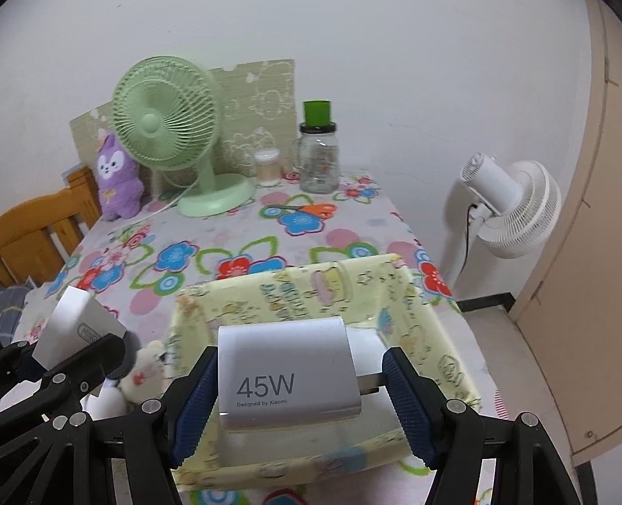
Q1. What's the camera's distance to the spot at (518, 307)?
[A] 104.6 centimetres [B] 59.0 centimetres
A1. [A] 104.6 centimetres

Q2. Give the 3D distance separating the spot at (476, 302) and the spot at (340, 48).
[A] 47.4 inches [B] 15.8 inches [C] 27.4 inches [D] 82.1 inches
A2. [A] 47.4 inches

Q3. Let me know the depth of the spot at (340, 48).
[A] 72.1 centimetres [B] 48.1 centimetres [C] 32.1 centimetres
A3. [B] 48.1 centimetres

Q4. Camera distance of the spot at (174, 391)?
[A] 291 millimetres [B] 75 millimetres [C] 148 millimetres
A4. [B] 75 millimetres

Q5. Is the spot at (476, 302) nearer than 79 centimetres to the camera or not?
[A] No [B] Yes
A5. [A] No

